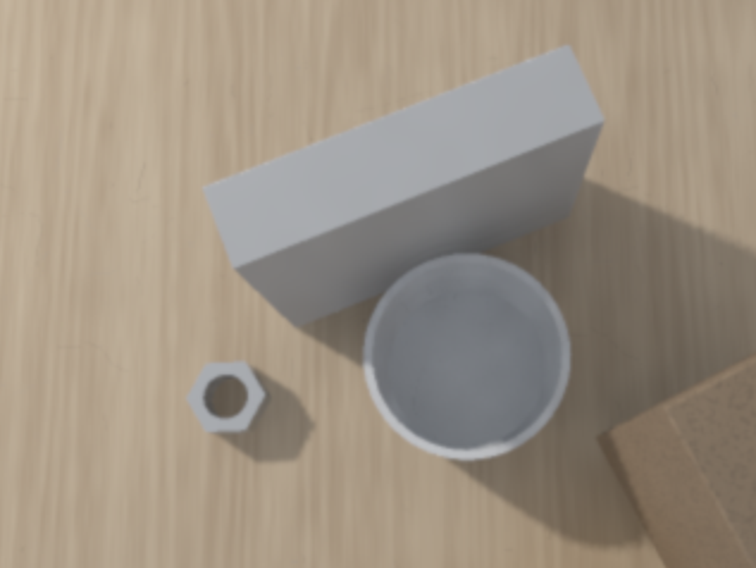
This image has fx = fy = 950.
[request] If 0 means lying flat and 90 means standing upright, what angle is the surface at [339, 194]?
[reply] About 0 deg.
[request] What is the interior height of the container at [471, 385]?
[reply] About 3 cm.
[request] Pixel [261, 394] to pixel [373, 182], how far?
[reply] About 11 cm.
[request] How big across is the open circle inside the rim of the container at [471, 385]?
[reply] About 7 cm.
